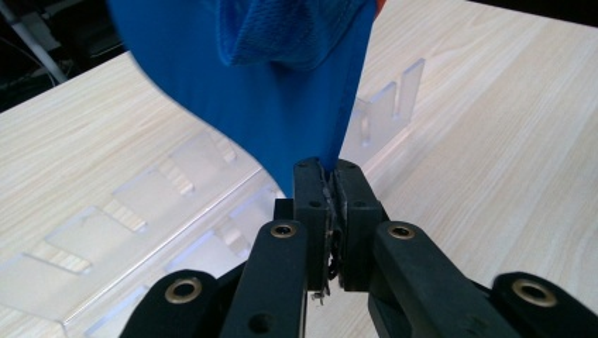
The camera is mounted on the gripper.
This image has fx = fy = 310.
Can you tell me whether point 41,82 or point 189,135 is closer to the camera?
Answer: Looking at point 41,82 and point 189,135, what sits nearer the lens is point 189,135.
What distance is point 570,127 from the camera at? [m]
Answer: From where the picture was taken, point 570,127 is about 0.255 m away.
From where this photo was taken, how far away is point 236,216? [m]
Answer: The distance between the lens and point 236,216 is 0.162 m.
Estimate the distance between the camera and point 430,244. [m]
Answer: Point 430,244 sits 0.069 m from the camera.
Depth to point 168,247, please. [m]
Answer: The depth at point 168,247 is 0.222 m.
